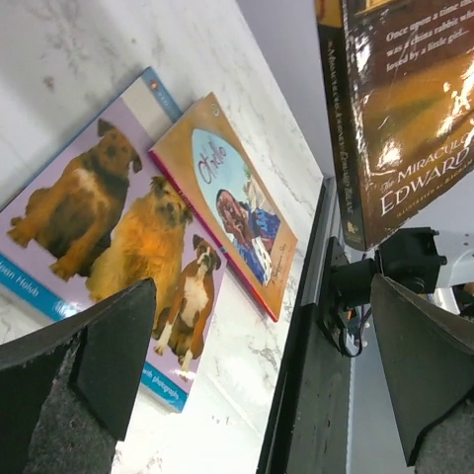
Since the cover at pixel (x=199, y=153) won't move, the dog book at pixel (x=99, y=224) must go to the right in the image to meet it.
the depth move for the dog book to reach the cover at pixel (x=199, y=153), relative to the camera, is farther
